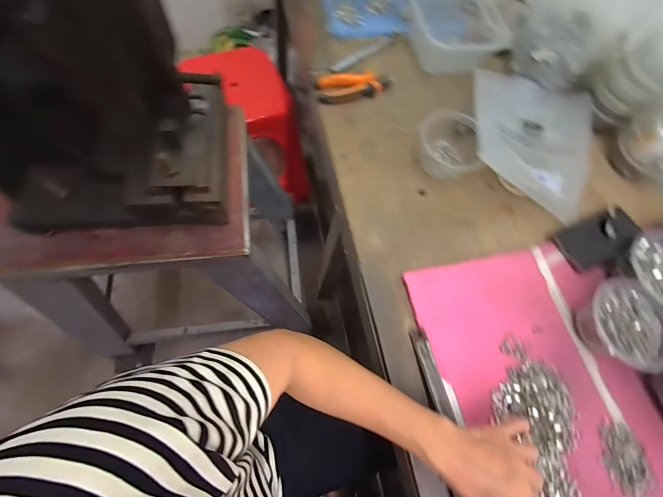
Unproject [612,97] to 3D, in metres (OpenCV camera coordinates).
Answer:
(0.522, -0.281, 0.566)

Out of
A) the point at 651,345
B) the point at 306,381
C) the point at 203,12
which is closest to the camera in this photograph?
the point at 306,381

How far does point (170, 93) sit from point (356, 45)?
1.314ft

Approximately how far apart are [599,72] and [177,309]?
1.261 metres

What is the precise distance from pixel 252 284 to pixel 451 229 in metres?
0.409

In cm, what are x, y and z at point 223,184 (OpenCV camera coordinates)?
(-18.4, -10.9, 52.1)

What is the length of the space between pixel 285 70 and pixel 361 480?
4.042 ft

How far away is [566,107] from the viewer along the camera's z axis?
567 millimetres

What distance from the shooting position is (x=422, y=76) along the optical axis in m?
0.610

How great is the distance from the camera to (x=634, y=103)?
551 mm

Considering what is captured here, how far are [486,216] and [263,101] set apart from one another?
720 millimetres

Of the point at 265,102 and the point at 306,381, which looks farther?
the point at 265,102

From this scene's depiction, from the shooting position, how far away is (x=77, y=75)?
27.3cm

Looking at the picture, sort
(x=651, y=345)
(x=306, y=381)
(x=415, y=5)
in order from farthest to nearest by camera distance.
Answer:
(x=415, y=5) > (x=651, y=345) > (x=306, y=381)

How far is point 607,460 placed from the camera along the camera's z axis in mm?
389

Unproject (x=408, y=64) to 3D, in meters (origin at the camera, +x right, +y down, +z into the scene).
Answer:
(0.155, -0.373, 0.615)

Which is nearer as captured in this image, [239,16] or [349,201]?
[349,201]

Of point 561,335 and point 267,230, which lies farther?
point 267,230

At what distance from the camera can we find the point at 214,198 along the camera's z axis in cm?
43.4

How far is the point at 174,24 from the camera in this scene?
1.104 m

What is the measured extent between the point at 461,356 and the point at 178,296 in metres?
0.949

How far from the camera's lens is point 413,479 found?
37.5 cm

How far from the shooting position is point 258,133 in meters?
0.911
